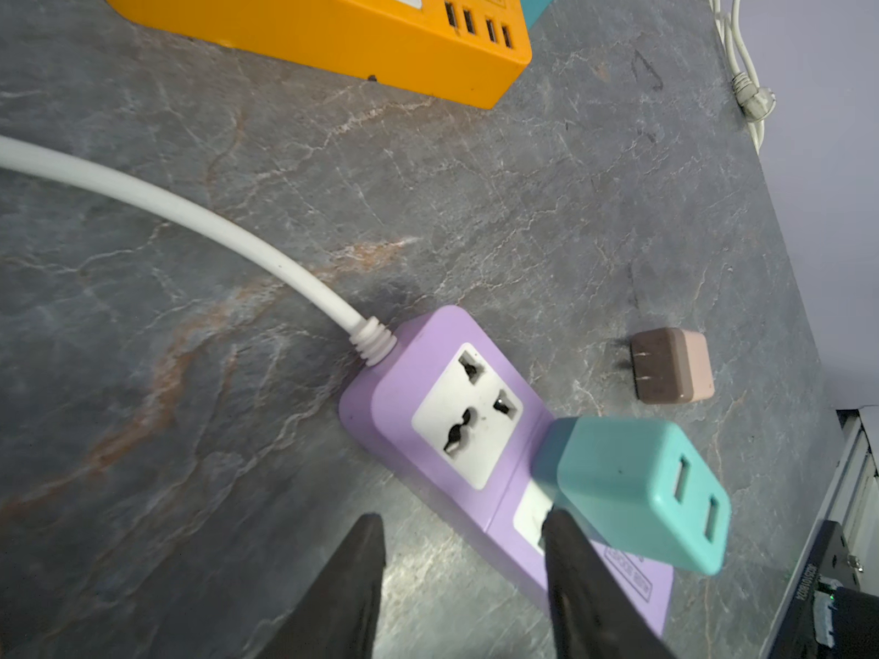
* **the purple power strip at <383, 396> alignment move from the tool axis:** left by 21 mm, up by 21 mm
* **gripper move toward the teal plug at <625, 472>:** right by 47 mm, up by 6 mm, forward by 13 mm
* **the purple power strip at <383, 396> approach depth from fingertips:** 27 mm
